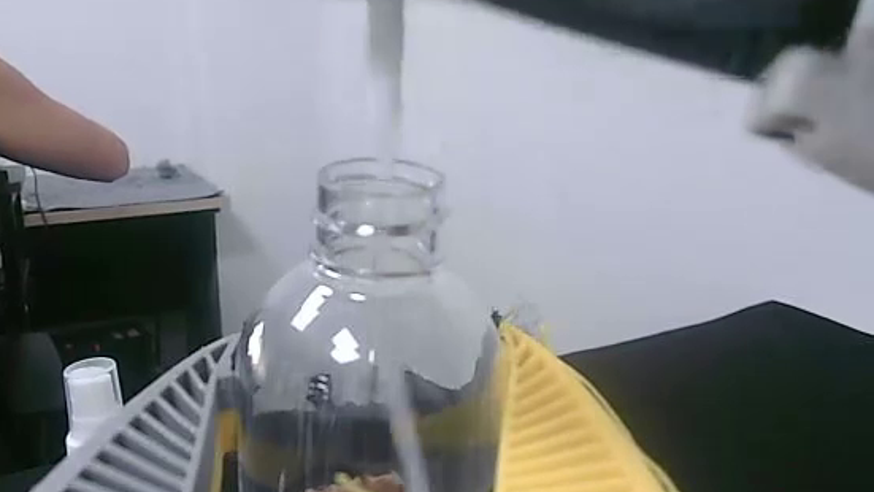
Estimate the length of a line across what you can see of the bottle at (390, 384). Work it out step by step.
Real size ≈ 4.3 cm
Endpoints: (238, 384), (500, 384)
Size in pixels = 500 - 238 = 262 px
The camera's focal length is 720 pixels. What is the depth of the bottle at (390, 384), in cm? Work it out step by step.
Distance = focal length × real size / size in pixels = 720 × 4.3 / 262 = 11.8 cm
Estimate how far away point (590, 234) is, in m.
0.946
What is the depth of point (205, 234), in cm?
171.1
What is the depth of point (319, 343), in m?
0.117
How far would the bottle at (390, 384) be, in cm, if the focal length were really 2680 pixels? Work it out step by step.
Distance = focal length × real size / size in pixels = 2680 × 4.3 / 262 = 44.0 cm
